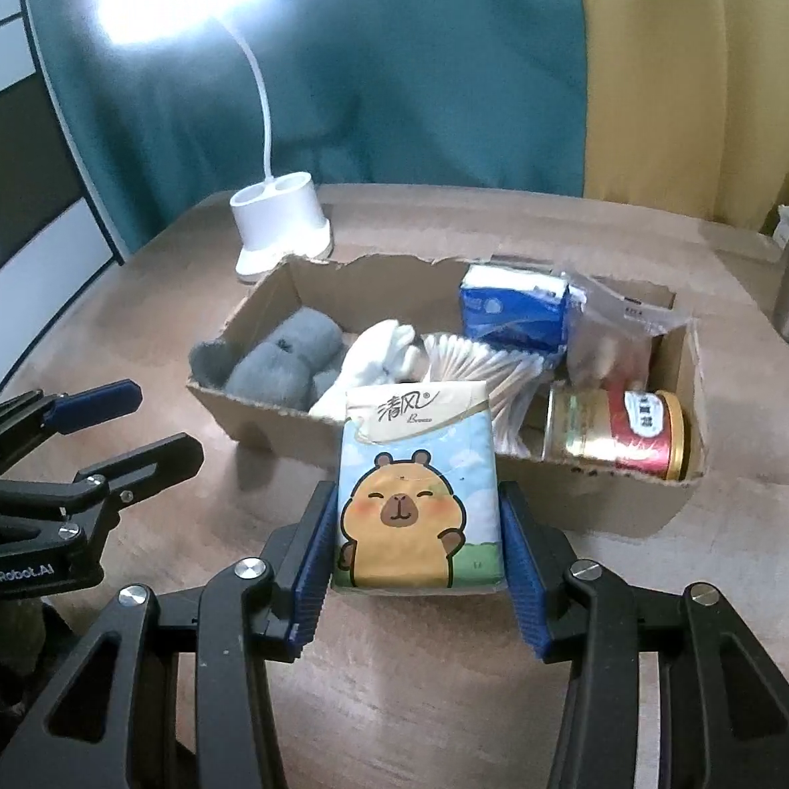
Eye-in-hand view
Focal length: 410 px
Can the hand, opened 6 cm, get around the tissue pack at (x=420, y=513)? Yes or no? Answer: Yes
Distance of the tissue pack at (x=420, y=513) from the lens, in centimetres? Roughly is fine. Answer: 10 cm
